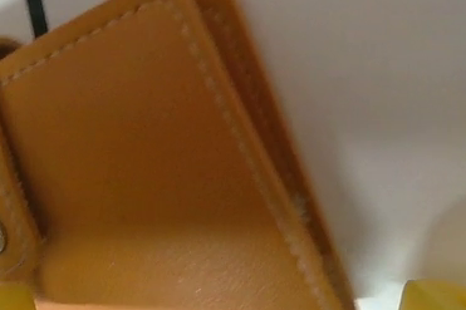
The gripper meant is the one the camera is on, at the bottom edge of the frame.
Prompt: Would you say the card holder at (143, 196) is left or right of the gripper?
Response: Left

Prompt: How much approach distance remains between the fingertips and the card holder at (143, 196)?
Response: Roughly 7 mm

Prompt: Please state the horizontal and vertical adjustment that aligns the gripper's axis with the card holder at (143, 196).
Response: 13 mm to the left and 20 mm up

